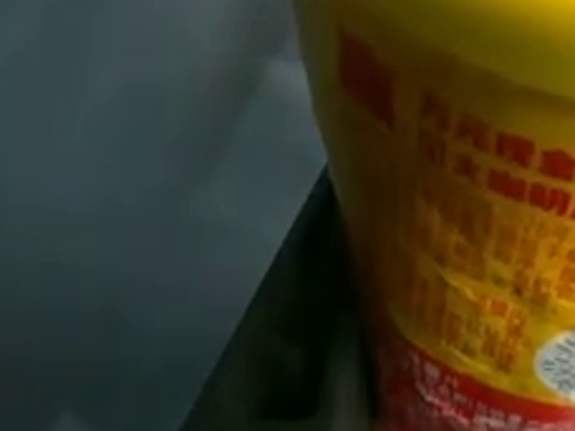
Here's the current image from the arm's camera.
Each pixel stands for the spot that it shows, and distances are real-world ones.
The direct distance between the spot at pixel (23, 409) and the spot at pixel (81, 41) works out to 13.9 centimetres.
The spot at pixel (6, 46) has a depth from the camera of 32.0 centimetres.
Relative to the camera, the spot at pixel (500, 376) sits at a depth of 7.2 centimetres.
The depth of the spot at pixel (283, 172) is 28.4 centimetres.
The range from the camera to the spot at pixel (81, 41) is 32.1 centimetres.
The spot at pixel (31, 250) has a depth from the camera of 27.0 centimetres.
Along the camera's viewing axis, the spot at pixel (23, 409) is 24.2 centimetres out.
